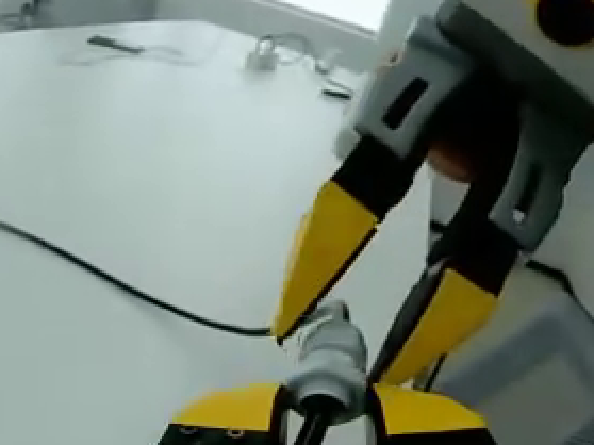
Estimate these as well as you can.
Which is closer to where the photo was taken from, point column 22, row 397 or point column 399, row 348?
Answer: Point column 399, row 348
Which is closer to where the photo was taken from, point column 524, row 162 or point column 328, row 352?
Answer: Point column 328, row 352
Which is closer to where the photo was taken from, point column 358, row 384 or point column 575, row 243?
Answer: Point column 358, row 384
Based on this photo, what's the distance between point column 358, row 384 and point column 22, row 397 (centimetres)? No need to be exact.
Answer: Around 27 cm
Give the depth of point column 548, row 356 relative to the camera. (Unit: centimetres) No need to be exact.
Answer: Around 30 cm
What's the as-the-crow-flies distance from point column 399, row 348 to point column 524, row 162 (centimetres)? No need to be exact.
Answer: Around 8 cm
